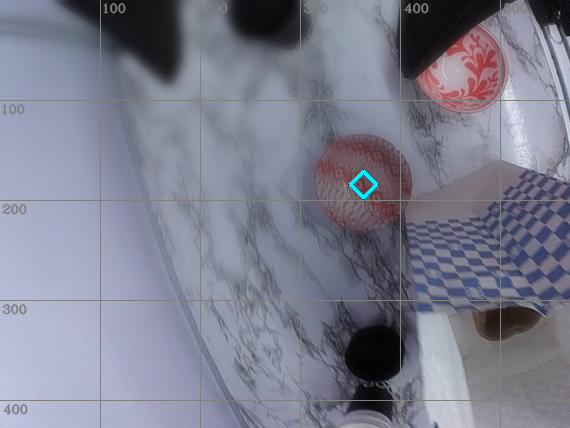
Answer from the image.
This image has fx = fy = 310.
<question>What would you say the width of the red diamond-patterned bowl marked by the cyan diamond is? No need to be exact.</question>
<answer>Roughly 5 inches</answer>
